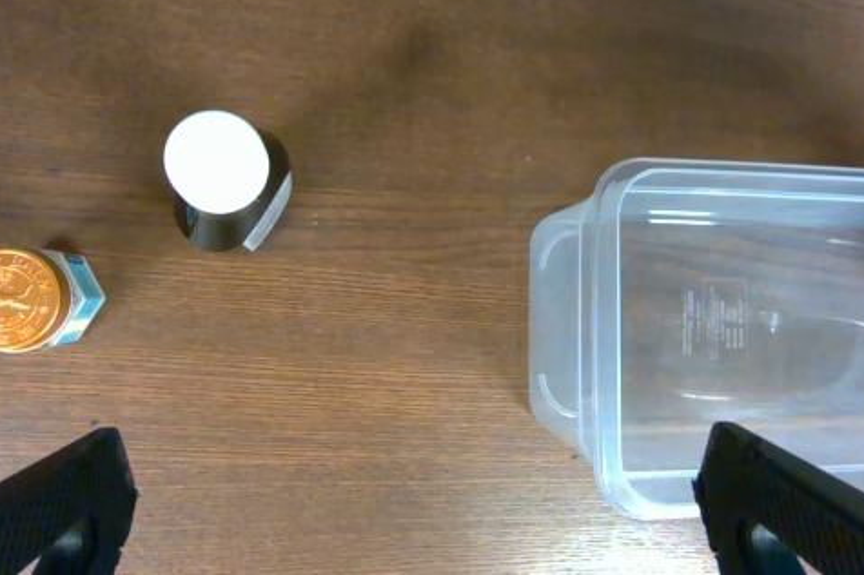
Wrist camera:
For this frame, decide whether the end effector is aligned with the white cap @ 215,149 to within 3.9 cm.
Nope
What's the horizontal offset of the gold-lidded jar @ 9,300 from the tool tip in this view (cm)? Round it. Reply in plain English.
Measured left/right from the fingertips, the gold-lidded jar @ 9,300 sits 15 cm left.
Still short of the white cap @ 215,149 after the jaws advance 20 cm straight ahead?
Nope
